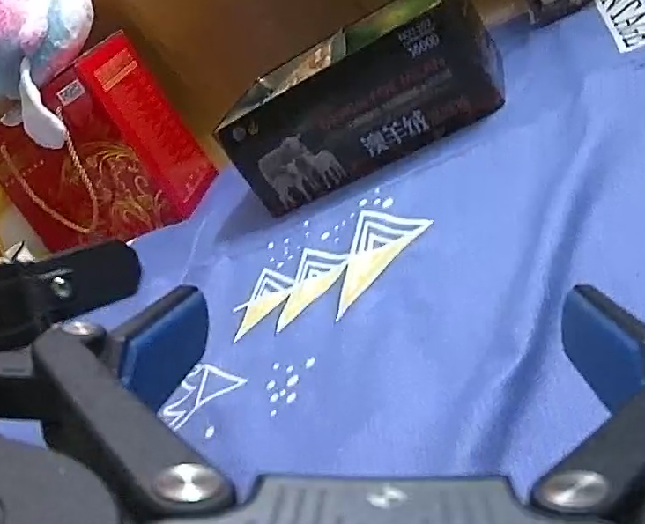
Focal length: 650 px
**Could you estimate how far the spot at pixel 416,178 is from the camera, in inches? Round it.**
It's roughly 16 in from the lens.

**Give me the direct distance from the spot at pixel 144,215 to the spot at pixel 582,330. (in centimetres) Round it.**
My estimate is 62 cm.

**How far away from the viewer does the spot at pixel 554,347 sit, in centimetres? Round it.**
Its depth is about 24 cm.

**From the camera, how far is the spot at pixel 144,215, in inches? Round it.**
Around 27 in.

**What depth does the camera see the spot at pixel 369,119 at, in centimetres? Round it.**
About 45 cm from the camera.

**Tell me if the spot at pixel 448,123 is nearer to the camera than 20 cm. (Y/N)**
N

